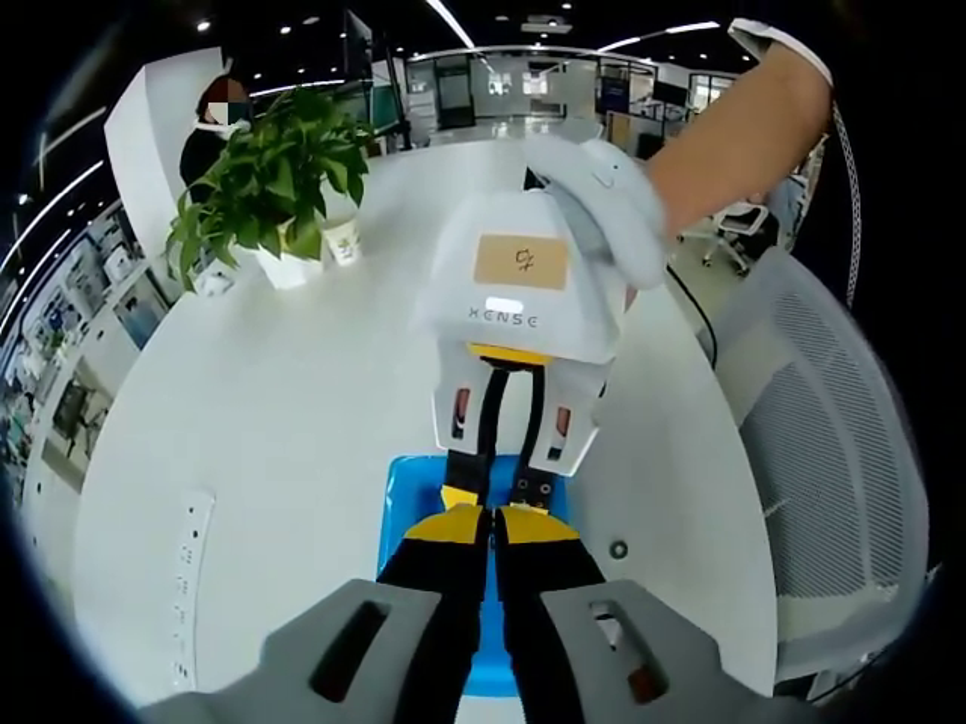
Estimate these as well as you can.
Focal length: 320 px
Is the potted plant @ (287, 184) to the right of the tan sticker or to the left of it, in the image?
left

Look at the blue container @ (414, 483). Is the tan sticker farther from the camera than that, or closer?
closer

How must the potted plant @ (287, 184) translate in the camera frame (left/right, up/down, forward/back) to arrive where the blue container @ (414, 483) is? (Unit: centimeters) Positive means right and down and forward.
+18.6, +31.0, -5.3

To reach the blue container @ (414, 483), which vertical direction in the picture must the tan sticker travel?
down

